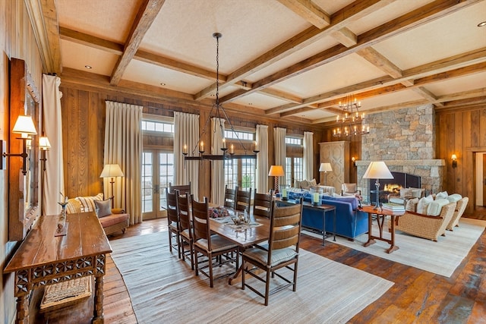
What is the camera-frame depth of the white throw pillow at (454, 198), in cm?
501.0
